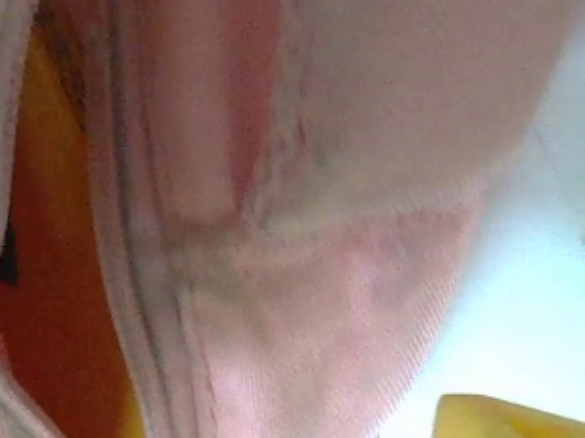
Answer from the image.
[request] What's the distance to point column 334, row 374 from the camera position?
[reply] ~0.12 m.
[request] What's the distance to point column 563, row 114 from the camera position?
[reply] ~0.12 m.
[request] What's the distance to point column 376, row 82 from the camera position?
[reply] ~0.10 m.
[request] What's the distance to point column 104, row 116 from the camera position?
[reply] ~0.10 m.
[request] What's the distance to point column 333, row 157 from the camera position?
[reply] ~0.10 m.
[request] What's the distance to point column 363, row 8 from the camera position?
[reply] ~0.10 m.
